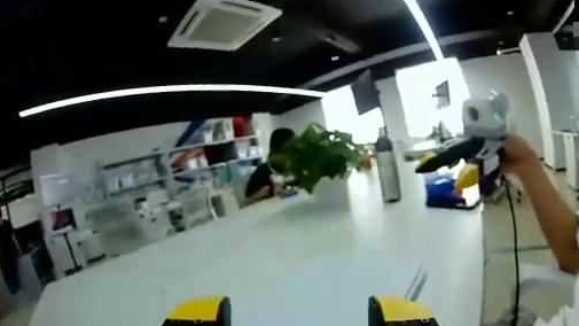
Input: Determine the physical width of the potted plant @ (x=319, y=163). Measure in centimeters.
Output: Side to side, the width of the potted plant @ (x=319, y=163) is about 25.5 centimeters.
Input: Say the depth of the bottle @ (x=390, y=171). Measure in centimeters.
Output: The range from the camera to the bottle @ (x=390, y=171) is 81.1 centimeters.
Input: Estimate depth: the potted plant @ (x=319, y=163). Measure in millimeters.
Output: Looking through the camera, the potted plant @ (x=319, y=163) is about 874 millimeters away.
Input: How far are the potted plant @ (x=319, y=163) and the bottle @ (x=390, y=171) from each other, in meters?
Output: The real-world distance between the potted plant @ (x=319, y=163) and the bottle @ (x=390, y=171) is approximately 0.259 meters.
